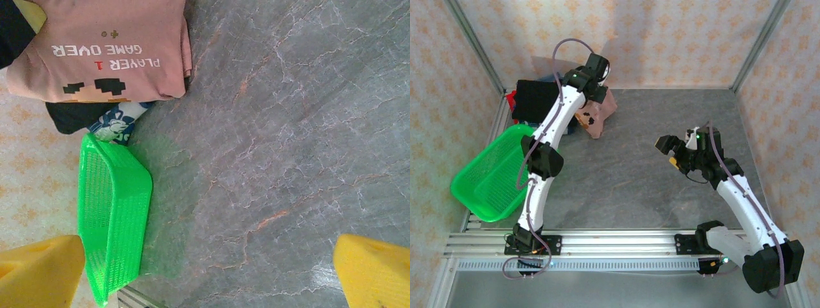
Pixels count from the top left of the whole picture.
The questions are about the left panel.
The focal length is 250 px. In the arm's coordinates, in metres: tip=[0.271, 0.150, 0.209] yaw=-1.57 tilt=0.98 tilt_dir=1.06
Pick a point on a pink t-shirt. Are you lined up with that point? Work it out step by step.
Pink t-shirt: at (109, 52)
Where the gripper would land, going straight down: (389, 189)
Offset right in the picture ≈ -0.297 m
Offset up in the picture ≈ 0.168 m
Picture right, in the arm's axes = (cos(yaw), sin(yaw)) = (cos(-1.57), sin(-1.57)) = (0.001, -1.000)
Picture up, in the arm's axes = (-sin(yaw), cos(yaw)) = (1.000, 0.001)
Move = offset right × picture right + offset up × picture up = -0.297 × (0.001, -1.000) + 0.168 × (1.000, 0.001) = (0.168, 0.297) m
Goal = tip + move = (0.271, 0.150) + (0.168, 0.297) = (0.439, 0.447) m
Distance to move = √(0.168² + 0.297²) = 0.341 m
Lined up (within 0.02 m)? 0.341 ≥ 0.02, so no
